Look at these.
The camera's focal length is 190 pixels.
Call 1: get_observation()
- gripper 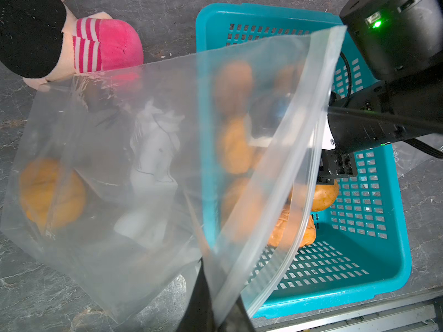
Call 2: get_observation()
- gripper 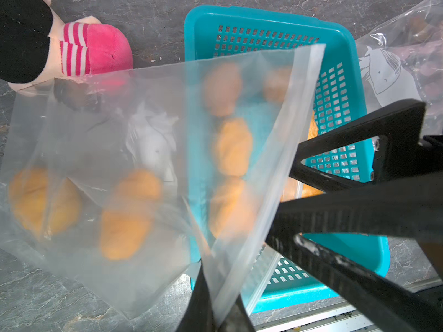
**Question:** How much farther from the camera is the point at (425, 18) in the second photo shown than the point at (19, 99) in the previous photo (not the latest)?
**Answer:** 9.3 centimetres

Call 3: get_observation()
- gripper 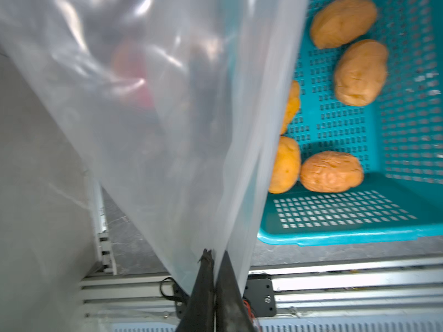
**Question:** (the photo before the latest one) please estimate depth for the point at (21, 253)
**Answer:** 25.6 centimetres

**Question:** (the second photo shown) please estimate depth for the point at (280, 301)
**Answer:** 22.4 centimetres

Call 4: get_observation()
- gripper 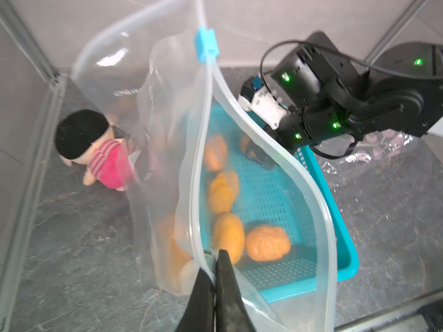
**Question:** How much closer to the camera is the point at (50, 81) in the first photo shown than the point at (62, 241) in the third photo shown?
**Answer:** 12.0 centimetres

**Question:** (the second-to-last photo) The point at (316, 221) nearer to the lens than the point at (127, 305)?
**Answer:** yes

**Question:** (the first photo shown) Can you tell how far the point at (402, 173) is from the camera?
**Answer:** 38.8 centimetres

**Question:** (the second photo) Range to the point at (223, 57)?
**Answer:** 30.7 centimetres

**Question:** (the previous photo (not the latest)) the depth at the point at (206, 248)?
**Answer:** 9.6 centimetres

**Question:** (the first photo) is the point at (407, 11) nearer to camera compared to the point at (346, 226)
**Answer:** yes

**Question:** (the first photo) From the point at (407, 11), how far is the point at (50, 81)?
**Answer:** 40.7 centimetres

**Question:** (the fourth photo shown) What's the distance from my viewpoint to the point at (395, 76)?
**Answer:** 18.1 centimetres

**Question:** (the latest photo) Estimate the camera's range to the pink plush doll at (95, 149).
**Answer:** 38.0 centimetres

